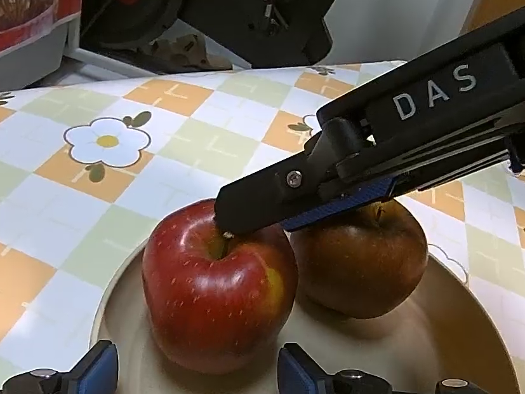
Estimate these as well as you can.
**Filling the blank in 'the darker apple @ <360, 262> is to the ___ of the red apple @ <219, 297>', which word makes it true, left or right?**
Right.

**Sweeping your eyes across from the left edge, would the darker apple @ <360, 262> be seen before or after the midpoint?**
After.

